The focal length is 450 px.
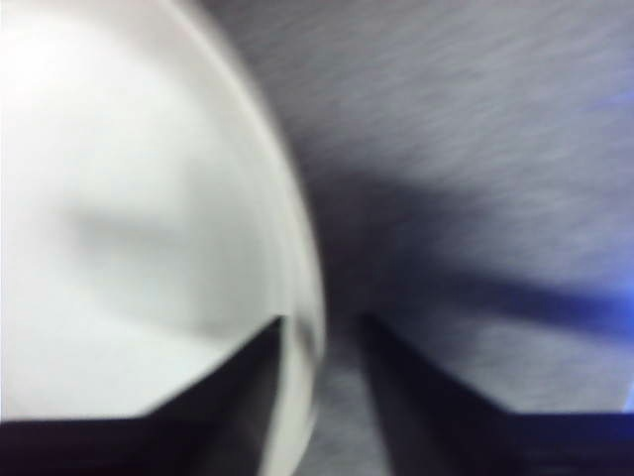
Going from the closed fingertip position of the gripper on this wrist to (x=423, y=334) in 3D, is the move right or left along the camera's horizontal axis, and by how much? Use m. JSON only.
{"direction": "right", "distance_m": 0.028}

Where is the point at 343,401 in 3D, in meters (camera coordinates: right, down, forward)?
(0.006, 0.052, 0.145)

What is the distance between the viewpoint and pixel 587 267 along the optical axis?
10.8cm

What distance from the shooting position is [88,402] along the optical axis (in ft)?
0.597

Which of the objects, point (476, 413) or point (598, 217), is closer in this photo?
point (476, 413)

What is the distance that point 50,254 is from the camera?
0.169 meters

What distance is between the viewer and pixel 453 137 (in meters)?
0.110

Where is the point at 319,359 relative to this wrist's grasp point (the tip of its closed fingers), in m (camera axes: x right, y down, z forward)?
(-0.001, 0.011, 0.010)

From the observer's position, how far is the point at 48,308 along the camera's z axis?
174mm

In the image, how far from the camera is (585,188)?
104mm

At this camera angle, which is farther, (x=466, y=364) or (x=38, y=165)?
(x=38, y=165)

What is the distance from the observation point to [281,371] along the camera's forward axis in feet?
0.430

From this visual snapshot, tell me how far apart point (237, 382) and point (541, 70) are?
9.4 centimetres

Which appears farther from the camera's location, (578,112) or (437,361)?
(437,361)

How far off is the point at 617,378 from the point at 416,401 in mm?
64

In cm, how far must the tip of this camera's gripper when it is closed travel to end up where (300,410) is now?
3.4

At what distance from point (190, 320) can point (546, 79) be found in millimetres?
126

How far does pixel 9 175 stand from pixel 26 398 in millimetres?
98

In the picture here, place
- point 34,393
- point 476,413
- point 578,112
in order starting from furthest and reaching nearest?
point 34,393 > point 578,112 > point 476,413

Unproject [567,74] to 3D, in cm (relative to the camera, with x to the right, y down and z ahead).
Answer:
(5.3, -3.6, 9.9)

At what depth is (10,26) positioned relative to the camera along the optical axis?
138mm

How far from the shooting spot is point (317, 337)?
14.0 centimetres

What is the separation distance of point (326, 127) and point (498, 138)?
1.69 inches

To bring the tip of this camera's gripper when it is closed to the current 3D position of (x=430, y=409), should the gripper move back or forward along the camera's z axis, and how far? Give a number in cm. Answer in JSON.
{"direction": "back", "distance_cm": 5.2}

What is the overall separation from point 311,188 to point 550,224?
0.061 meters

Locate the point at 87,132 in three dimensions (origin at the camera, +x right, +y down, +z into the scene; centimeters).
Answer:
(-7.6, -3.4, 14.5)

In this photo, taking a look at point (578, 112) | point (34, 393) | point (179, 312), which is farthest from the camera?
point (34, 393)
